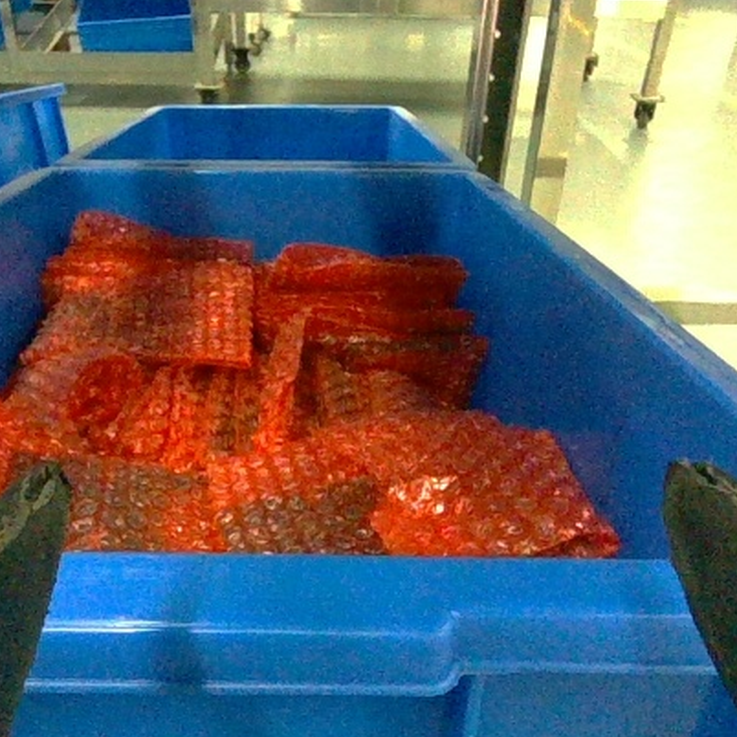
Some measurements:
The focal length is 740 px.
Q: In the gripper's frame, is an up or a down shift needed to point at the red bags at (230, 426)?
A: down
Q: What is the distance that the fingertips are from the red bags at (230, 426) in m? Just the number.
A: 0.29
